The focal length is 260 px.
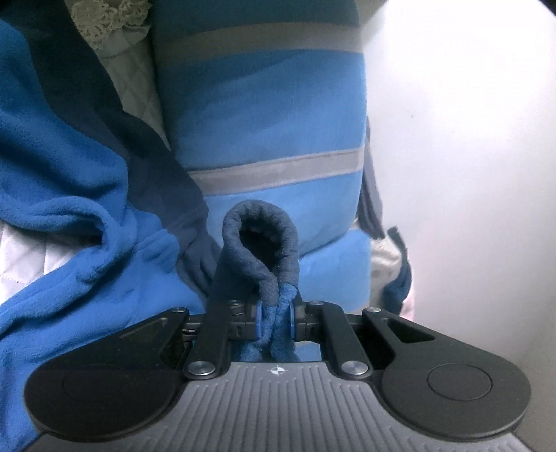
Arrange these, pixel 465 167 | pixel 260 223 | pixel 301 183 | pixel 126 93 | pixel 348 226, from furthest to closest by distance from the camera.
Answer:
pixel 465 167, pixel 348 226, pixel 301 183, pixel 126 93, pixel 260 223

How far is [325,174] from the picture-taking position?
39.5cm

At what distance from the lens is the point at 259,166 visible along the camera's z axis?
1.165 feet

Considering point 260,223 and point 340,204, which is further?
point 340,204

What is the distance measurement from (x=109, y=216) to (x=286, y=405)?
0.170m

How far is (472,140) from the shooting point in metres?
0.640

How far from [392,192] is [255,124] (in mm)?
587

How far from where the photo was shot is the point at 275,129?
333mm

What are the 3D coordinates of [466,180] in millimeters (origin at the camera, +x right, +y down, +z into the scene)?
(662, -187, 701)

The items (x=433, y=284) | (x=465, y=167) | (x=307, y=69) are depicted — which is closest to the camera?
(x=307, y=69)

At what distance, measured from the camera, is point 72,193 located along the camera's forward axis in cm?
15.8

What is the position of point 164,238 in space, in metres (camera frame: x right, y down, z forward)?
(-0.124, 0.004, 0.275)

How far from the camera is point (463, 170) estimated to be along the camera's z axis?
0.689 m

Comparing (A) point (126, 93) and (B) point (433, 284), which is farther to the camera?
(B) point (433, 284)

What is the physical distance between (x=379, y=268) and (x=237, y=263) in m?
0.622

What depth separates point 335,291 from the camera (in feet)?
1.708

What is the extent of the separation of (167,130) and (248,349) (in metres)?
0.319

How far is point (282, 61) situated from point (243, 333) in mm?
325

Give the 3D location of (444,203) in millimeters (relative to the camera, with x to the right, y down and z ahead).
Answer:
(583, -105, 747)

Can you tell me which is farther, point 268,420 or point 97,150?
point 97,150

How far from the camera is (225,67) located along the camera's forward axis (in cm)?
27.2

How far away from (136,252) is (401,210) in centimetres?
78.3

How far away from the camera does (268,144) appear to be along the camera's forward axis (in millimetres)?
342
